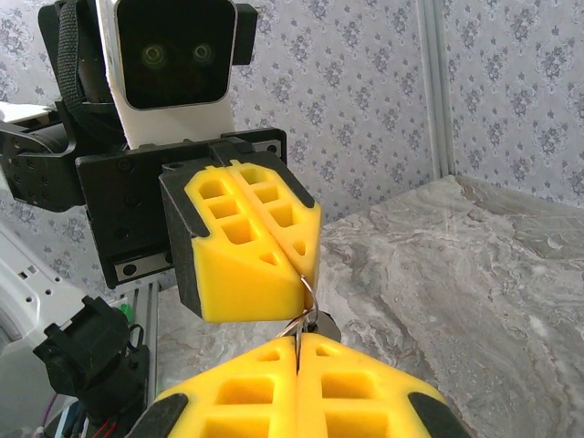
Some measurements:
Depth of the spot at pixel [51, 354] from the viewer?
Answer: 37.7 centimetres
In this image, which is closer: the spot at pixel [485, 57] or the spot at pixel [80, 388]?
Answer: The spot at pixel [80, 388]
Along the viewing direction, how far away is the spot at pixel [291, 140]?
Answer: 75.3 centimetres
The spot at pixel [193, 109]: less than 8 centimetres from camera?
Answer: No
